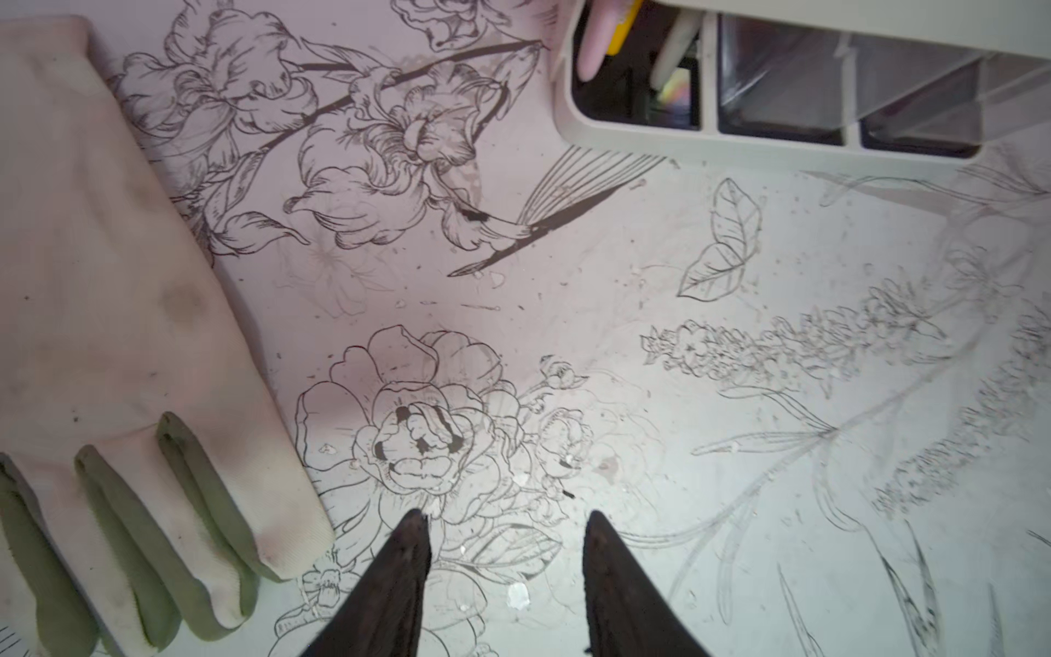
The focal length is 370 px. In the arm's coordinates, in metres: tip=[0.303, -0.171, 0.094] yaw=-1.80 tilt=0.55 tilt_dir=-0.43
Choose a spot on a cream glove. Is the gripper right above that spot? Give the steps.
Cream glove: at (169, 509)
Going straight down, the gripper lands at: (487, 446)
Gap right in the image ~ -0.130 m
Gap up in the image ~ -0.017 m
Image right, in the arm's axes = (cos(yaw), sin(yaw)) = (cos(-1.80), sin(-1.80)) = (-0.227, -0.974)
Image up, in the arm's axes = (-sin(yaw), cos(yaw)) = (0.974, -0.227)
Move = gap right * image right + gap up * image up = -0.130 * (-0.227, -0.974) + (-0.017) * (0.974, -0.227) = (0.013, 0.130) m
Goal = tip + move = (0.303, -0.171) + (0.013, 0.130) = (0.316, -0.041) m
Length of the move = sqrt(0.013**2 + 0.130**2) = 0.131 m
Lined up (within 0.02 m)? 0.131 >= 0.02, so no
